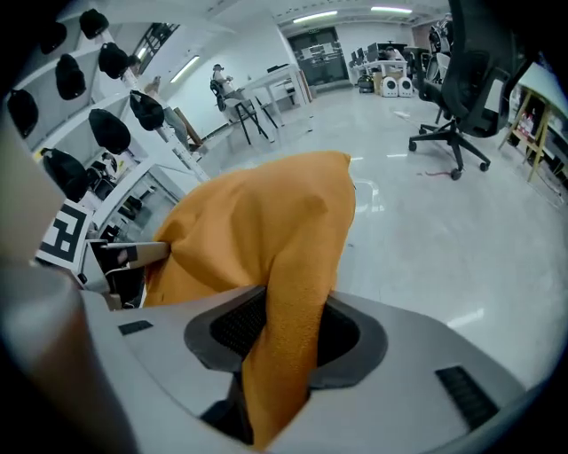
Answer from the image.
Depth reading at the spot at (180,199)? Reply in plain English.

It's 3.5 feet away.

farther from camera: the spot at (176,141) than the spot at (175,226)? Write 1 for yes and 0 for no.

1

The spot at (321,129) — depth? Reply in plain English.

Approximately 4.1 feet.

